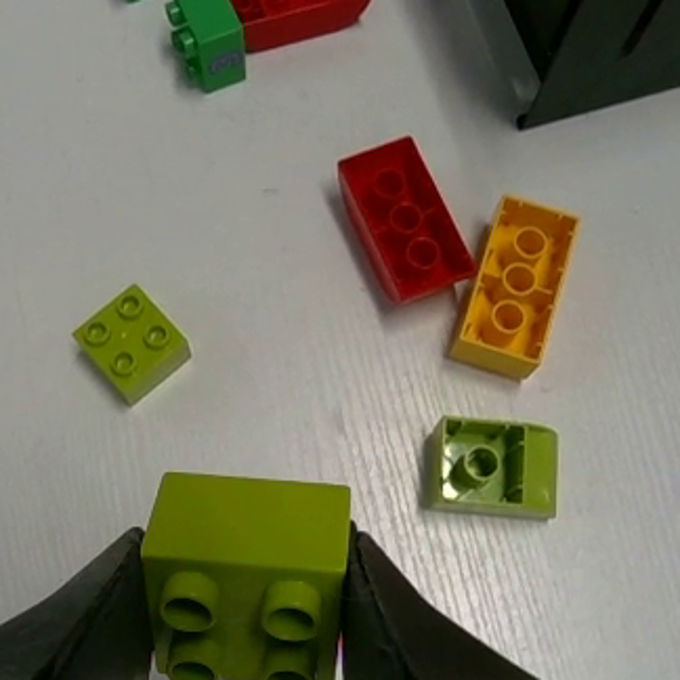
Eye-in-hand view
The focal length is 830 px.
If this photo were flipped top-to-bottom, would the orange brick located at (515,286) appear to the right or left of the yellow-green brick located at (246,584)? right
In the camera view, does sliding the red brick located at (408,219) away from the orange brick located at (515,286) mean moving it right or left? left
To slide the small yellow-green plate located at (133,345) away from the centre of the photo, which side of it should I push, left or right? right
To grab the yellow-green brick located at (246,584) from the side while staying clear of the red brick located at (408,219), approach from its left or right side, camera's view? left
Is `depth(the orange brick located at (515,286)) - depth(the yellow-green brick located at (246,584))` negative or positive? positive
